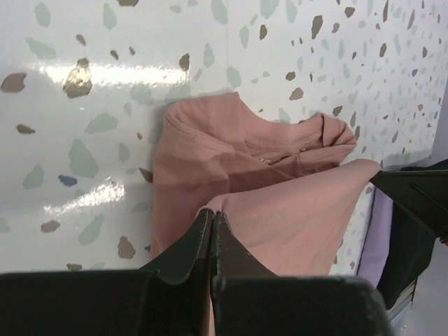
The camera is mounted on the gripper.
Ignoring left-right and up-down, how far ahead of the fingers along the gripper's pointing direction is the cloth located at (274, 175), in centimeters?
Still 8.8 cm.
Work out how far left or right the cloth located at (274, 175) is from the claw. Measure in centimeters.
Maybe 5.2 cm right.
